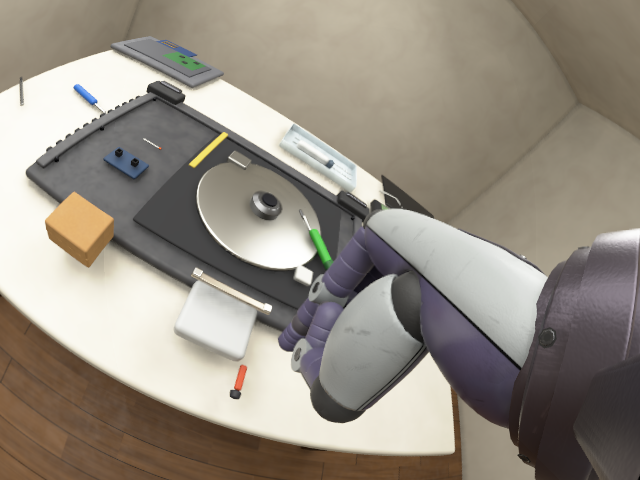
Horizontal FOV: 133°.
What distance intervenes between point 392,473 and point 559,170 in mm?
2863

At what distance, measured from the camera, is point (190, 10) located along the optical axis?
5.873 feet

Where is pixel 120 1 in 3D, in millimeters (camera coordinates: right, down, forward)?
(-1920, -2295, 1416)

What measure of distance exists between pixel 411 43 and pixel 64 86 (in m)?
2.47

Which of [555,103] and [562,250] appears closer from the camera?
[562,250]

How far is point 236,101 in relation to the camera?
3.347ft

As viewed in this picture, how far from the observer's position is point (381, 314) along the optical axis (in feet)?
0.26

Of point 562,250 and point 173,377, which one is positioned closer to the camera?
point 173,377

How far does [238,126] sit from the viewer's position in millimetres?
910

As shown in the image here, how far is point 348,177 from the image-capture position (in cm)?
114.8

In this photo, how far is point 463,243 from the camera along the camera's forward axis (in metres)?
0.07

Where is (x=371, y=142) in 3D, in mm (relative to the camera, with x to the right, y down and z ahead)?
(518, -981, 2623)

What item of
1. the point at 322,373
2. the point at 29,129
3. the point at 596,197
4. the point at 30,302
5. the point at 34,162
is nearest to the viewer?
the point at 322,373

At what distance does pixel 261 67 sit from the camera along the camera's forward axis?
2.21 m

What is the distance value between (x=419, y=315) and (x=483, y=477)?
2.32 m

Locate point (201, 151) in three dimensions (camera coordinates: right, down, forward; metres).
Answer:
(-0.313, -0.234, 0.657)

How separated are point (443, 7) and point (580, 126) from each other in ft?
5.93

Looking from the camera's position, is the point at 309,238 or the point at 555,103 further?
the point at 555,103

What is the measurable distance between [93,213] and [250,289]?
326mm

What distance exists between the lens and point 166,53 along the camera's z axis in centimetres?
89.0

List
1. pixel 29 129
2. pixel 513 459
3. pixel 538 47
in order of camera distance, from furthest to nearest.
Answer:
1. pixel 538 47
2. pixel 513 459
3. pixel 29 129

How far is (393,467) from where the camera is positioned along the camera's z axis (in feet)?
3.85

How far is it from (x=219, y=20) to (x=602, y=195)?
3708mm
